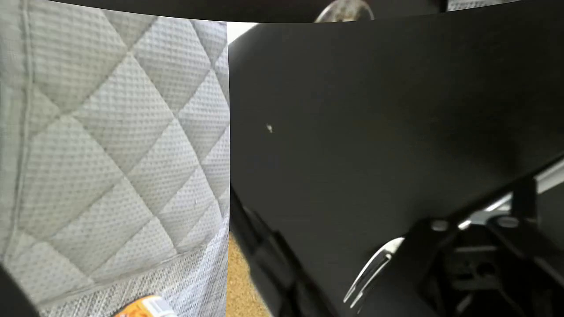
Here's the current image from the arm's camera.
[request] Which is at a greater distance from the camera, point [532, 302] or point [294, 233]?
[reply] Ranking point [532, 302] and point [294, 233] by depth, the farther comes out as point [294, 233].
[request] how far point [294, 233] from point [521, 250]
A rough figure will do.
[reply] The vector from point [294, 233] to point [521, 250] has a length of 109mm.
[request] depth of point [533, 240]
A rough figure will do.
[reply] The photo places point [533, 240] at a depth of 111mm.
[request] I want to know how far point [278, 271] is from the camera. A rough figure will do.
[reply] The distance from the camera to point [278, 271] is 100mm.
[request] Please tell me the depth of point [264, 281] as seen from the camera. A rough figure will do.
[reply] The estimated depth of point [264, 281] from the camera is 109mm.
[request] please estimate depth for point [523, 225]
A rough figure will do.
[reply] Looking through the camera, point [523, 225] is about 117mm away.
